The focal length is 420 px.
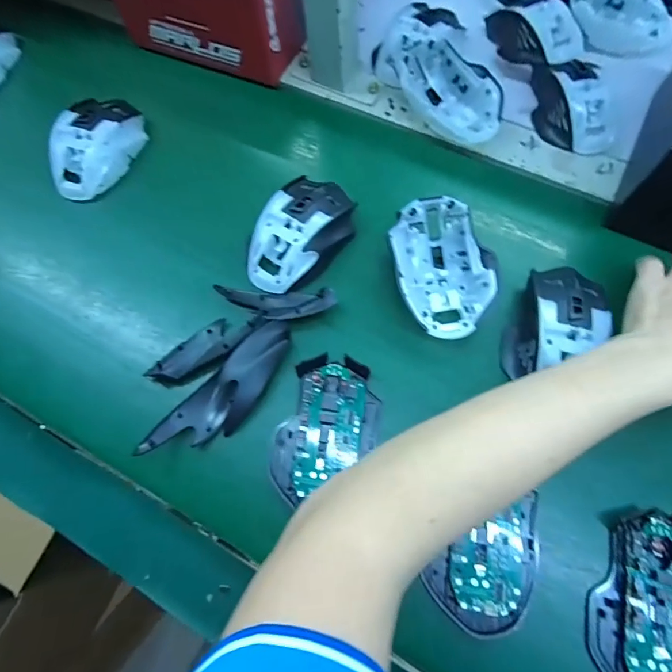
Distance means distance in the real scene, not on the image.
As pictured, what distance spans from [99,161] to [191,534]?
342 millimetres

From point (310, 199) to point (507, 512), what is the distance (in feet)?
0.926

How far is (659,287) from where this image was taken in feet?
0.929

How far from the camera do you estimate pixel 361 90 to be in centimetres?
43.3

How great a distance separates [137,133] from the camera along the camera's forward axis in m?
0.416

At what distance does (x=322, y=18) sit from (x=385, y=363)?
0.312m

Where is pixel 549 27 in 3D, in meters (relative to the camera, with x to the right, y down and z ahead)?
(0.206, -0.298, 0.404)

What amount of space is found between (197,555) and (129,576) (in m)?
0.045

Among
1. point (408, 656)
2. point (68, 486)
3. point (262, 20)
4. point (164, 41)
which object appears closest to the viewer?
point (408, 656)

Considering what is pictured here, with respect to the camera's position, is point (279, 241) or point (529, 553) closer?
point (529, 553)

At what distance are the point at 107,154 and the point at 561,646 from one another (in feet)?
1.746

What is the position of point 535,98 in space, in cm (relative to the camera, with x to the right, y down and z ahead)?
(20.2, -24.0, 42.4)

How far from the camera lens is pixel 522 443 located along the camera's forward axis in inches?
7.86

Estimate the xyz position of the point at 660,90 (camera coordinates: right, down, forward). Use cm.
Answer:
(30.9, -23.4, 39.9)

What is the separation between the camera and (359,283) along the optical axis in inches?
14.46

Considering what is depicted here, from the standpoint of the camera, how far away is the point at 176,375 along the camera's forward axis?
1.076 feet

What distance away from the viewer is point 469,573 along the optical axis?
27.6 centimetres

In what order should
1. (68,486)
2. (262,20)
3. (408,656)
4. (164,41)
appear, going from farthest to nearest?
(164,41)
(262,20)
(68,486)
(408,656)

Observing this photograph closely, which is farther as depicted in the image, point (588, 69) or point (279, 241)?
point (588, 69)

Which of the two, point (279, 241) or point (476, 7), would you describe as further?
point (476, 7)

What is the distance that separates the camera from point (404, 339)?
0.352 m

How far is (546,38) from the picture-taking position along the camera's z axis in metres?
0.400

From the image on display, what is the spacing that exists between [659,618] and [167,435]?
13.58 inches
